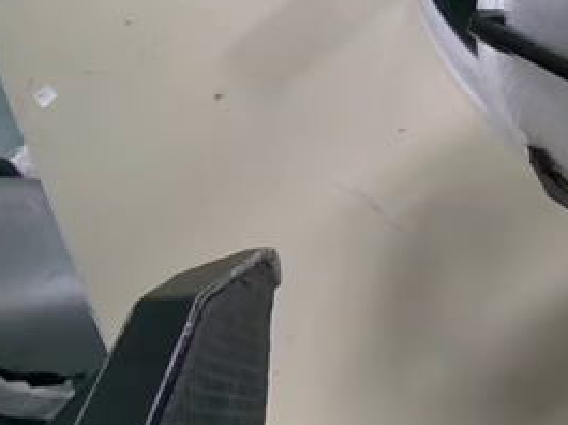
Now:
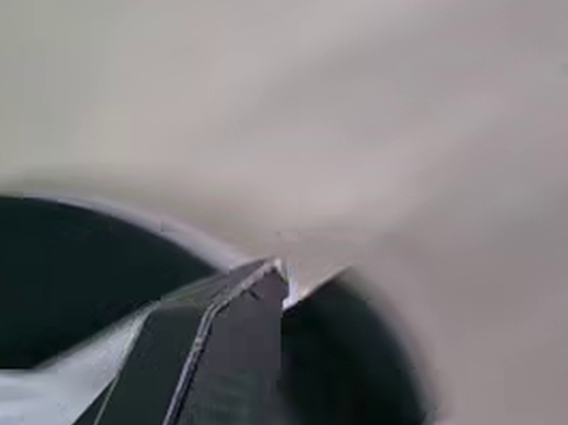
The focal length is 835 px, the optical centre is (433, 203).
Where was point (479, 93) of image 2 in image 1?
out of view
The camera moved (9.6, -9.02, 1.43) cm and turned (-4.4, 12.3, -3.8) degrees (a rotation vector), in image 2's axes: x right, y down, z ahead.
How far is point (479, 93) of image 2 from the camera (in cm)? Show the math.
Same point in image 1: out of view, so can't triangulate
Depth ≈ 16.3 cm
